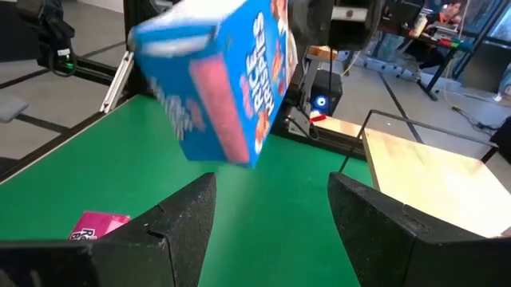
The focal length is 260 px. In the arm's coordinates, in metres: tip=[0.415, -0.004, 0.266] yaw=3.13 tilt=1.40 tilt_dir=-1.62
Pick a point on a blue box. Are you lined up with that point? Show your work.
Blue box: pixel (216, 88)
Spot straight below the gripper: below the image
Offset right in the image ≈ -0.033 m
Offset up in the image ≈ 0.011 m
Image right, in the arm's axes = (cos(yaw), sin(yaw)) = (cos(3.13), sin(3.13)) = (-1.000, 0.012)
Image up, in the arm's axes = (-sin(yaw), cos(yaw)) = (-0.012, -1.000)
Move = offset right × image right + offset up × image up = -0.033 × (-1.000, 0.012) + 0.011 × (-0.012, -1.000) = (0.033, -0.011) m
New position = tip + move = (0.415, -0.004) + (0.033, -0.011) = (0.448, -0.015) m
Distance to move = √(0.033² + (-0.011)²) = 0.035 m
Lined up (within 0.02 m)? 0.035 ≥ 0.02, so no
